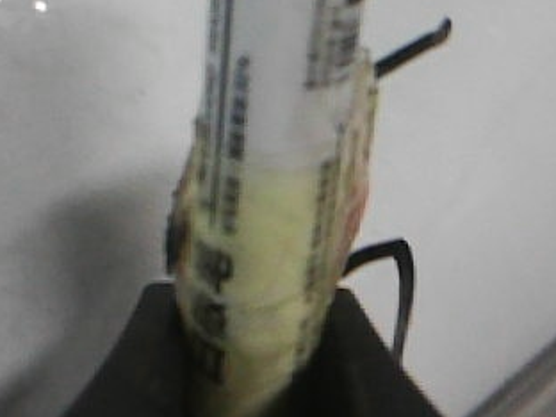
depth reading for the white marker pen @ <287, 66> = 0.07 metres.
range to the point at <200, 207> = 0.09 metres.
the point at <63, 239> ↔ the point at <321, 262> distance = 0.06 metres.
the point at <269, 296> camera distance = 0.09 metres.
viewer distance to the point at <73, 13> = 0.13 metres.
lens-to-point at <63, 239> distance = 0.14 metres.
